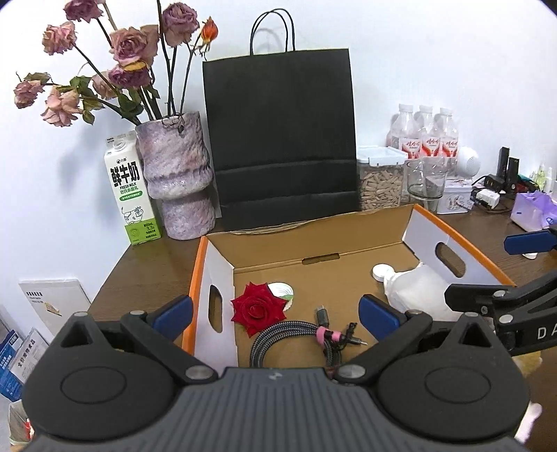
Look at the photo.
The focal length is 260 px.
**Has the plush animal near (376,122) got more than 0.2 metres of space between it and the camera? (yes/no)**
I don't see any plush animal in this image.

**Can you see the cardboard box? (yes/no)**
yes

